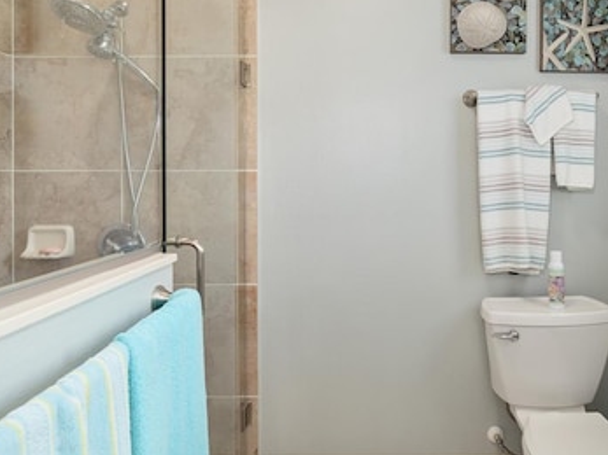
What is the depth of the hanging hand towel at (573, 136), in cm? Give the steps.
Edge pixels: (575, 90), (573, 191)
Physical size ≈ 36.9 cm
Size in pixels = √((575 - 573)² + (191 - 90)²) = 101 px
Focal length ≈ 440 px
Distance = focal length · physical size / size in pixels = 440 · 36.9 / 101 = 160.8 cm
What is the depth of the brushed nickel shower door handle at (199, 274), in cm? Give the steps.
Edge pixels: (162, 241), (205, 301)
Physical size ≈ 20.0 cm
Size in pixels = √((205 - 162)² + (301 - 241)²) = 74 px
Distance = focal length · physical size / size in pixels = 440 · 20.0 / 74 = 118.9 cm
